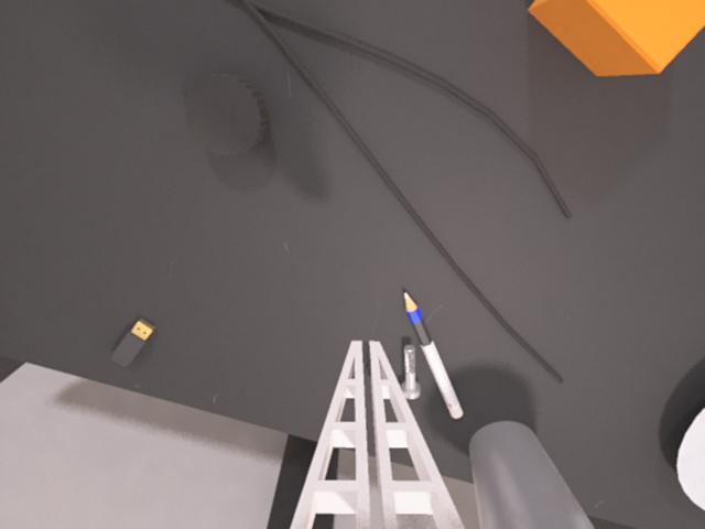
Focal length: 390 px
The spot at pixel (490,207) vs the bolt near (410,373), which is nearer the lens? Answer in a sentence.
Of the spot at pixel (490,207) and the bolt near (410,373), nearest the camera position is the spot at pixel (490,207).
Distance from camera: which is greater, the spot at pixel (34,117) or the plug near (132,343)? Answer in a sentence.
Of the spot at pixel (34,117) and the plug near (132,343), the camera is farther from the plug near (132,343).
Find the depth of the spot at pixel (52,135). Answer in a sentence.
From where the picture was taken, the spot at pixel (52,135) is about 24.5 cm away.
